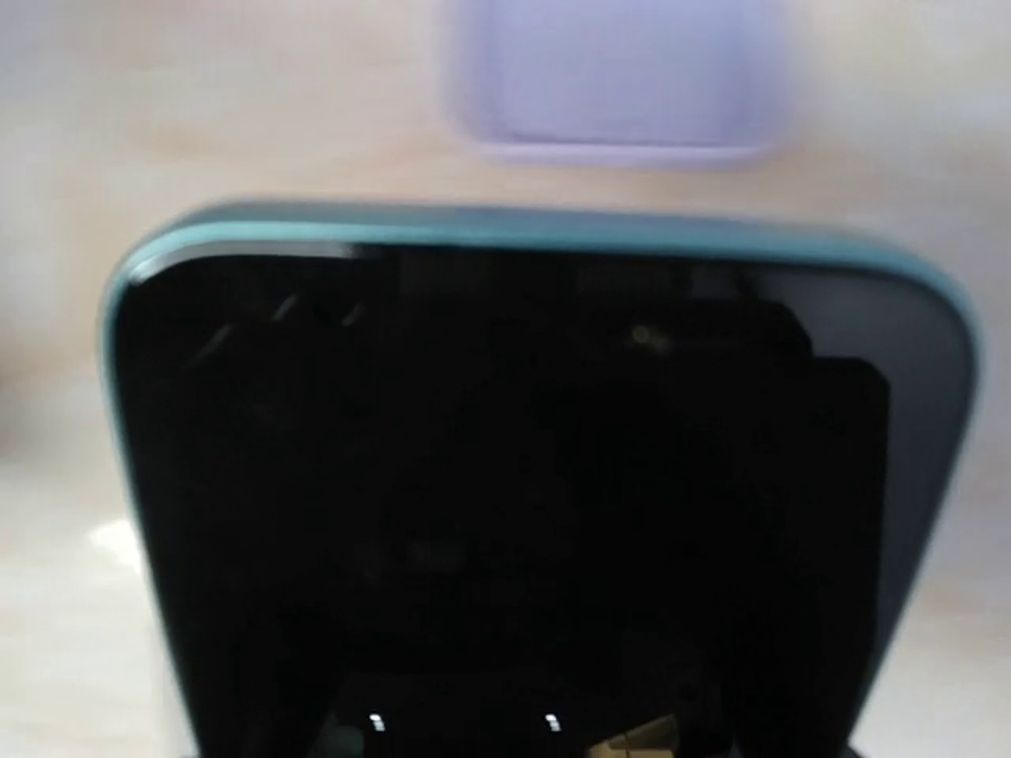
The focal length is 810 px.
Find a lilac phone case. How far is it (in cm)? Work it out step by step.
Position in the image: (620, 82)
Endpoints: (458, 82), (787, 82)
Span in the image = 787 - 458 = 329 px
Physical span ~ 7.9 cm
Distance from the camera = focal length * physical span / span in the image = 810 * 7.9 / 329 = 19.4 cm
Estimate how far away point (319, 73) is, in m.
0.192
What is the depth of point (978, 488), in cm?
17.4
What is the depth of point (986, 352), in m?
0.175
